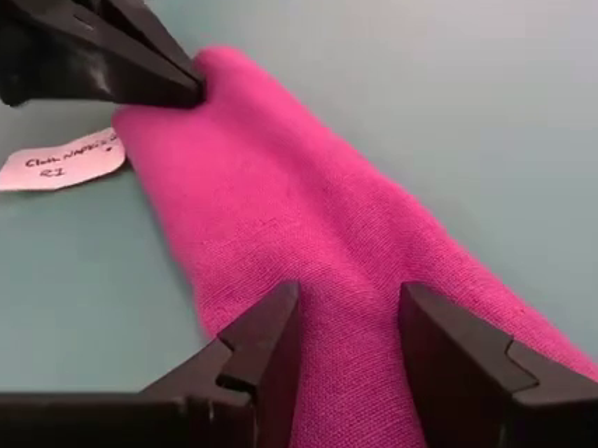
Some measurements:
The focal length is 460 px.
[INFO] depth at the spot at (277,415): 3.1 inches
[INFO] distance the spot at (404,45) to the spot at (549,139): 2.6 inches
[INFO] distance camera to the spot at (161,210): 5.4 inches
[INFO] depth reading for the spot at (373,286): 4.3 inches
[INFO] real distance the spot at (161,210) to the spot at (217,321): 1.7 inches
